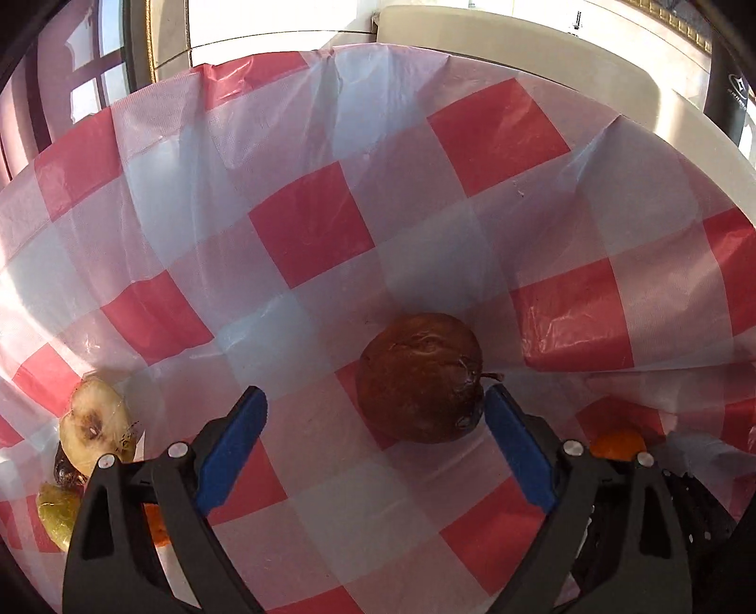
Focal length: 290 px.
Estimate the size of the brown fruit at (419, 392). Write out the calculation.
True span ≈ 5.8 cm
Edges: (416, 442), (424, 313)
Span in pixels = √((424 - 416)² + (442 - 313)²) = 129 px
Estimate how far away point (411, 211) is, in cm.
14.6
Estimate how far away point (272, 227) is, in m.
0.141
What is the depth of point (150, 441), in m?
0.128
